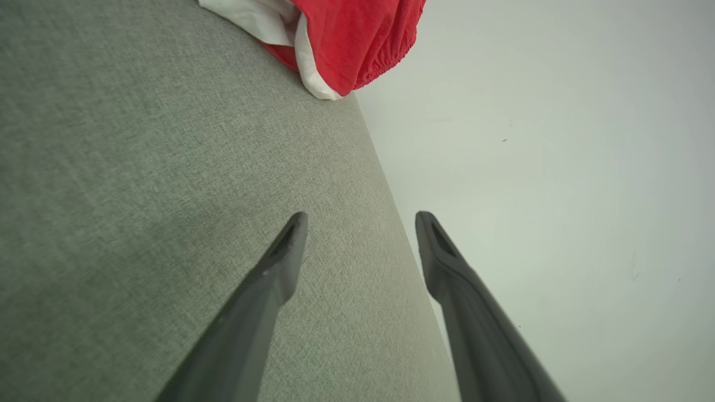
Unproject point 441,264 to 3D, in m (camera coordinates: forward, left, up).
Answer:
(0.076, -0.024, -0.014)

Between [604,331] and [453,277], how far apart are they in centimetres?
96.0

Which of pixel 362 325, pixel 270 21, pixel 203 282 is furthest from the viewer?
pixel 362 325

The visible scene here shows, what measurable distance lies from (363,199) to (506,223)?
50.3 centimetres

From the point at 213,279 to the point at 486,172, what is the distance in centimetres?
61.4

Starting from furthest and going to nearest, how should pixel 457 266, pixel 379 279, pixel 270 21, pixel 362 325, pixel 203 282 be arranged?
pixel 379 279 → pixel 362 325 → pixel 270 21 → pixel 203 282 → pixel 457 266

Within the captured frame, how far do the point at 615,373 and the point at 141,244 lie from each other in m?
1.160

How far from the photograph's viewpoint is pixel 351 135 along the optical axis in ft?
0.978

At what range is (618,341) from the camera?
70.8 centimetres

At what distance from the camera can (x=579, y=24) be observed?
0.475 metres

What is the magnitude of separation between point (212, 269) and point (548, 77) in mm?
668

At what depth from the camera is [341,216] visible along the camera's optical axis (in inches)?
9.11

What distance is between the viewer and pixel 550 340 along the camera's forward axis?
28.96 inches

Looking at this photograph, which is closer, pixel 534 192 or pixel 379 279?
pixel 379 279

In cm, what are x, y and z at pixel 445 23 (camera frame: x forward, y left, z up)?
(50.4, -17.1, 36.6)

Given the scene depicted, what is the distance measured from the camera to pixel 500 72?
1.728ft

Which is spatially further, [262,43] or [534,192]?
[534,192]

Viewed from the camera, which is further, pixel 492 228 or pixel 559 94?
pixel 492 228

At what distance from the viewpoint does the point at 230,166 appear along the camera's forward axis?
141 millimetres

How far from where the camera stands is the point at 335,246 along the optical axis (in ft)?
0.704

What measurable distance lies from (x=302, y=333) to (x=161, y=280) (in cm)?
8.8

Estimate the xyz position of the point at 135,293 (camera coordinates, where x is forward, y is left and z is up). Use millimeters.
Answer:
(98, 83, -30)

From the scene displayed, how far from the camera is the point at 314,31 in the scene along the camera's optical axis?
15.8 cm
